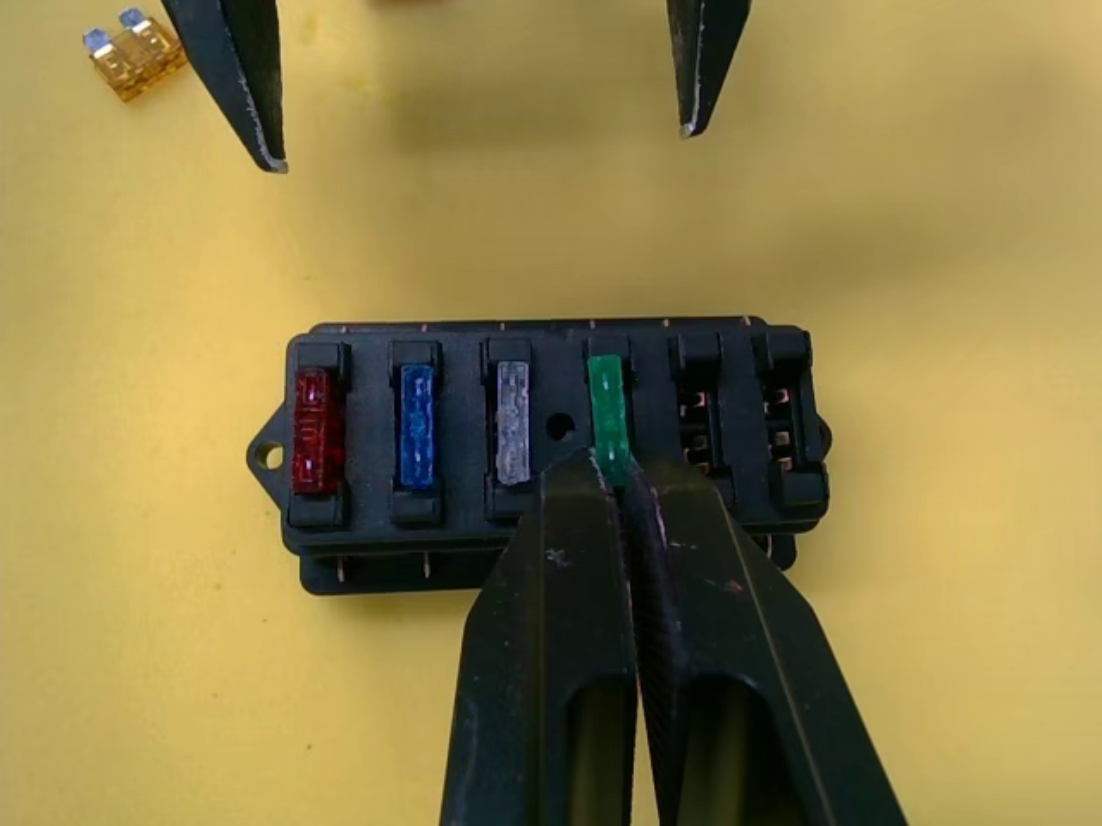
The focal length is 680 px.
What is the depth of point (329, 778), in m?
0.118
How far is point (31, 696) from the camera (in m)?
0.116
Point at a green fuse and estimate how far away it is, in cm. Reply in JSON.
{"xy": [606, 398], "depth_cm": 10.6}
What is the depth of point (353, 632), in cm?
12.4
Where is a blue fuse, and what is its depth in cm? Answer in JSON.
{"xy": [415, 431], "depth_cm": 10.3}
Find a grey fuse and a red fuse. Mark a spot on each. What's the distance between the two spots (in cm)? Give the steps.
Grey fuse: at (512, 424), depth ≈ 10.5 cm
Red fuse: at (314, 431), depth ≈ 10.2 cm
Offset across the image ≈ 3.0 cm
Depth offset = 10.5 − 10.2 = 0.3 cm
Straight-line distance = √(offset across the image² + depth offset²) = √(3.0² + 0.3²) = 3.0 cm
